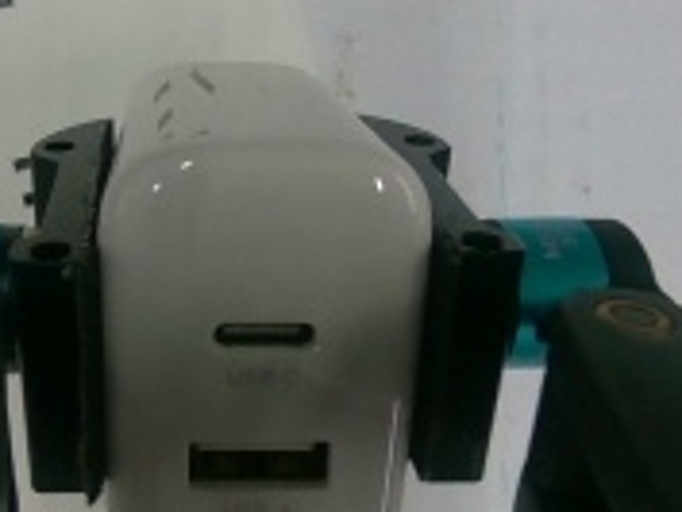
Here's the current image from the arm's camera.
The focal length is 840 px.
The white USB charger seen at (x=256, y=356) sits 83 millimetres from the camera.
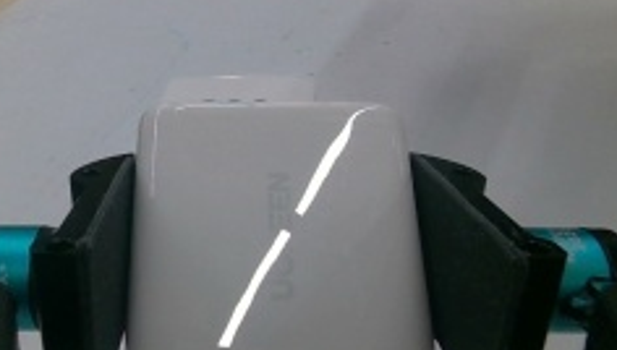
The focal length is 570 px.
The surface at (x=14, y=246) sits 68 millimetres from the camera.
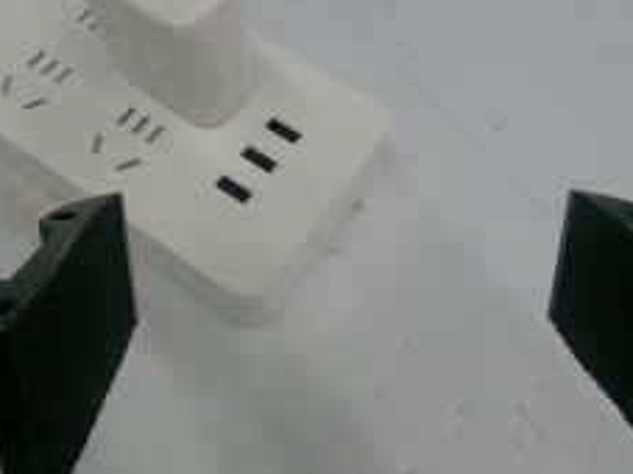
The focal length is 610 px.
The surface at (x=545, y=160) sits 246 millimetres from the camera.
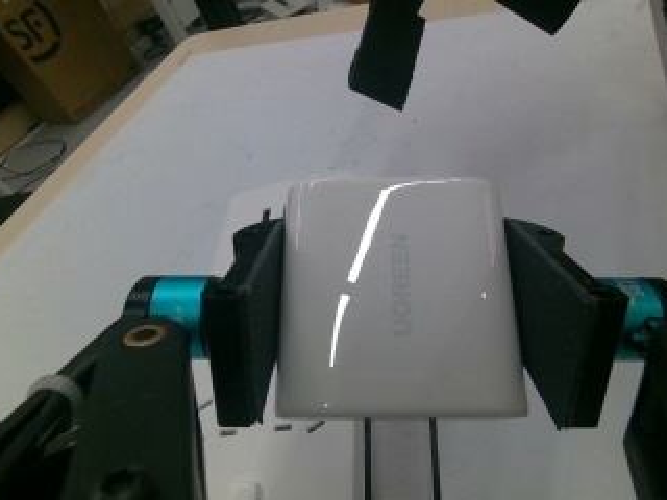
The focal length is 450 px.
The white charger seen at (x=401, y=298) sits 78 millimetres from the camera.
